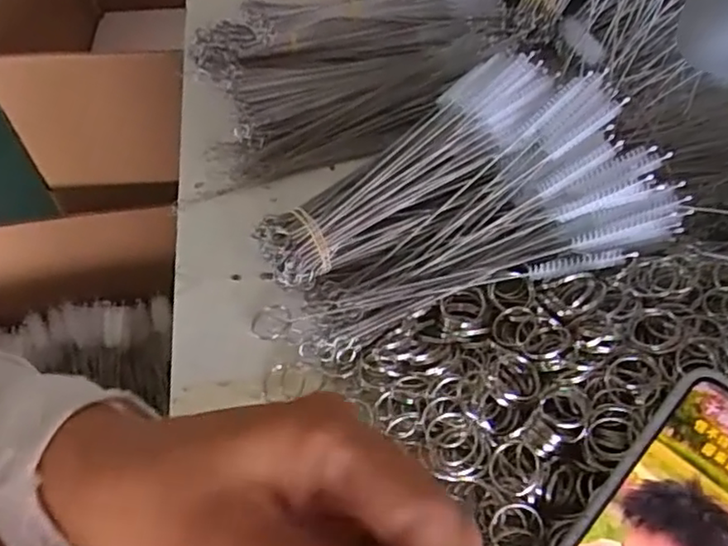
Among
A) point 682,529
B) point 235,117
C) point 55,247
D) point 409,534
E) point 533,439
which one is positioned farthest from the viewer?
point 55,247

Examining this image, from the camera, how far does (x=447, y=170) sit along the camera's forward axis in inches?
15.33

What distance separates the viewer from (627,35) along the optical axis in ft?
1.571

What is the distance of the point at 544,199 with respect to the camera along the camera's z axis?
369 millimetres

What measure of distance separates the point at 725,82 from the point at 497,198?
222mm

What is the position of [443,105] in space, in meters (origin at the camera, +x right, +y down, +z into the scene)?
(0.050, -0.106, 0.410)

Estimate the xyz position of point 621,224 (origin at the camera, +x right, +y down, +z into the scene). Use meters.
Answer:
(0.142, -0.027, 0.357)

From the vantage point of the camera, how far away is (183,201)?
1.432 feet

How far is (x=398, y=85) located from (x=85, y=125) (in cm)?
43.9

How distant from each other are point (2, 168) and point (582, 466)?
210.2cm

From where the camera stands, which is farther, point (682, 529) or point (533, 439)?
point (533, 439)

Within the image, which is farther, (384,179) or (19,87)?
(19,87)

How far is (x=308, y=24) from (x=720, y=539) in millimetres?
432

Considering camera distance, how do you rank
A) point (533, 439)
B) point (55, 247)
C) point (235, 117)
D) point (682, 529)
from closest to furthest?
point (682, 529), point (533, 439), point (235, 117), point (55, 247)

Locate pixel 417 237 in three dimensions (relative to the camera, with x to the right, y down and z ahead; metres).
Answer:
(0.032, -0.021, 0.386)

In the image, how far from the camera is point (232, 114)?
460mm

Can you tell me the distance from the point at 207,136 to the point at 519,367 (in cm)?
27.3

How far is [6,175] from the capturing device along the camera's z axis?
78.33 inches

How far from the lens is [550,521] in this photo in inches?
11.90

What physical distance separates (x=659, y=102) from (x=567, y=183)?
13.8cm

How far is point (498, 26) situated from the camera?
0.509 m

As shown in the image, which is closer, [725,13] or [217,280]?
[217,280]

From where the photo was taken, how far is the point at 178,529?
16.3 cm
